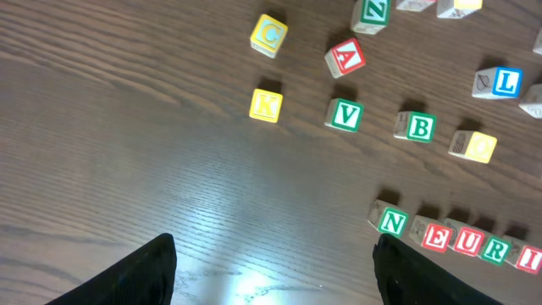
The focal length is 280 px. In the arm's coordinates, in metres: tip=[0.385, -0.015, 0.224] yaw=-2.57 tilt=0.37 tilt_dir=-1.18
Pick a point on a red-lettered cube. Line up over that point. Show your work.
Red-lettered cube: at (345, 59)
Going straight down, the gripper lands at: (258, 162)
Offset right in the image ≈ 0.088 m
Offset up in the image ≈ 0.113 m
Image right, in the arm's axes = (cos(yaw), sin(yaw)) = (cos(-2.57), sin(-2.57)) = (-0.841, -0.541)
Image up, in the arm's axes = (-sin(yaw), cos(yaw)) = (0.541, -0.841)
Move = offset right × image right + offset up × image up = 0.088 × (-0.841, -0.541) + 0.113 × (0.541, -0.841) = (-0.013, -0.143) m
Target = tip + move = (0.385, -0.015) + (-0.013, -0.143) = (0.372, -0.158) m
Distance to move = √((-0.013)² + (-0.143)²) = 0.144 m
Lined up already (within 0.02 m)? 0.144 ≥ 0.02, so no
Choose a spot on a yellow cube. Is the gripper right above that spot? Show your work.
Yellow cube: at (269, 32)
Going straight down, the gripper lands at: (258, 162)
Offset right in the image ≈ 0.009 m
Offset up in the image ≈ 0.138 m
Image right, in the arm's axes = (cos(yaw), sin(yaw)) = (cos(-2.57), sin(-2.57)) = (-0.841, -0.541)
Image up, in the arm's axes = (-sin(yaw), cos(yaw)) = (0.541, -0.841)
Move = offset right × image right + offset up × image up = 0.009 × (-0.841, -0.541) + 0.138 × (0.541, -0.841) = (0.067, -0.121) m
Target = tip + move = (0.385, -0.015) + (0.067, -0.121) = (0.452, -0.136) m
Distance to move = √(0.067² + (-0.121)²) = 0.138 m
Lined up (within 0.02 m)? 0.138 ≥ 0.02, so no
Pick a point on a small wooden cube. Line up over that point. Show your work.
Small wooden cube: at (375, 22)
Going straight down, the gripper lands at: (258, 162)
Offset right in the image ≈ 0.118 m
Offset up in the image ≈ 0.151 m
Image right, in the arm's axes = (cos(yaw), sin(yaw)) = (cos(-2.57), sin(-2.57)) = (-0.841, -0.541)
Image up, in the arm's axes = (-sin(yaw), cos(yaw)) = (0.541, -0.841)
Move = offset right × image right + offset up × image up = 0.118 × (-0.841, -0.541) + 0.151 × (0.541, -0.841) = (-0.018, -0.191) m
Target = tip + move = (0.385, -0.015) + (-0.018, -0.191) = (0.367, -0.206) m
Distance to move = √((-0.018)² + (-0.191)²) = 0.192 m
Lined up already (within 0.02 m)? 0.192 ≥ 0.02, so no
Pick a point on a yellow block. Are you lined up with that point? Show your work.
Yellow block: at (266, 105)
Going straight down, the gripper lands at: (258, 162)
Offset right in the image ≈ 0.007 m
Offset up in the image ≈ 0.064 m
Image right, in the arm's axes = (cos(yaw), sin(yaw)) = (cos(-2.57), sin(-2.57)) = (-0.841, -0.541)
Image up, in the arm's axes = (-sin(yaw), cos(yaw)) = (0.541, -0.841)
Move = offset right × image right + offset up × image up = 0.007 × (-0.841, -0.541) + 0.064 × (0.541, -0.841) = (0.029, -0.058) m
Target = tip + move = (0.385, -0.015) + (0.029, -0.058) = (0.414, -0.073) m
Distance to move = √(0.029² + (-0.058)²) = 0.065 m
Lined up (within 0.02 m)? 0.065 ≥ 0.02, so no
